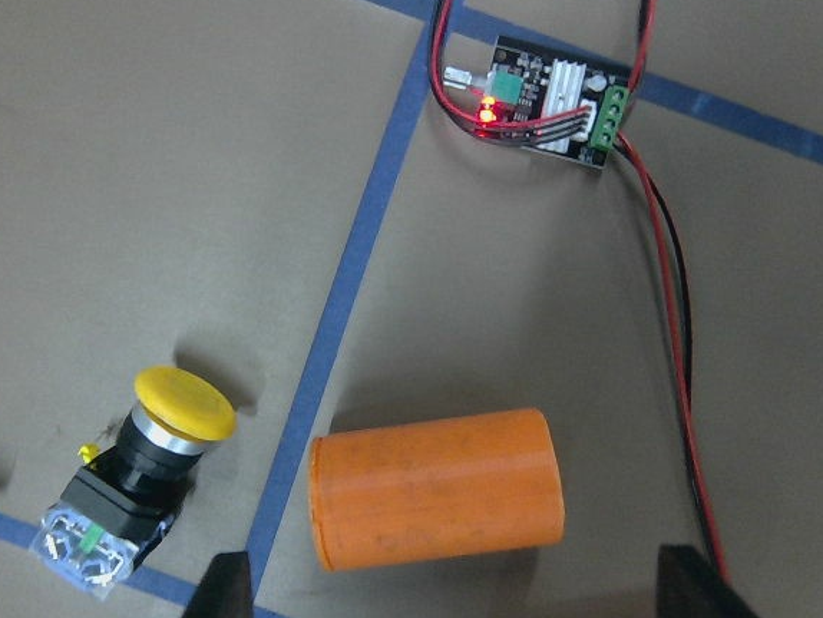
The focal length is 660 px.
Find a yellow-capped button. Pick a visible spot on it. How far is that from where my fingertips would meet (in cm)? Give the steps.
Where the fingertips would meet: pixel (448, 563), depth ≈ 16.0 cm
Yellow-capped button: pixel (174, 395), depth ≈ 22.6 cm
Ahead = object depth - fingertip depth = 22.6 - 16.0 = 6.6 cm
Right of the fingertips ≈ -8.8 cm
Down from the fingertips ≈ -3.4 cm
Straight-line distance = √(ahead² + right² + down²) = √(6.6² + (-8.8)² + (-3.4)²) = 11.5 cm
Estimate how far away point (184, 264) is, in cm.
25.2
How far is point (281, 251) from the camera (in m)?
0.25
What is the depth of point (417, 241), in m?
0.25
